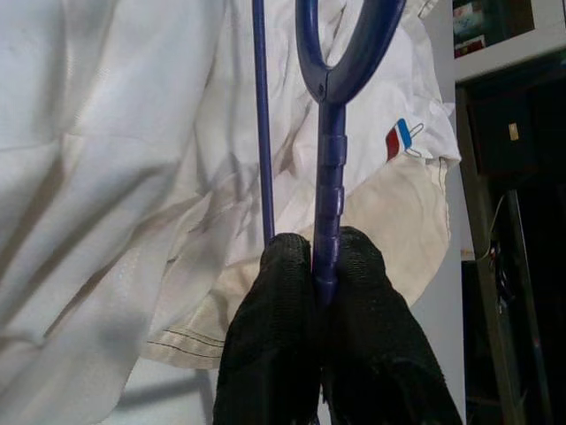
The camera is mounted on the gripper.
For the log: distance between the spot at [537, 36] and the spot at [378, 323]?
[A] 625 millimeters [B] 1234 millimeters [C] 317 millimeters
B
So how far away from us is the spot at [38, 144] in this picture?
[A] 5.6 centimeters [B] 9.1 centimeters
B
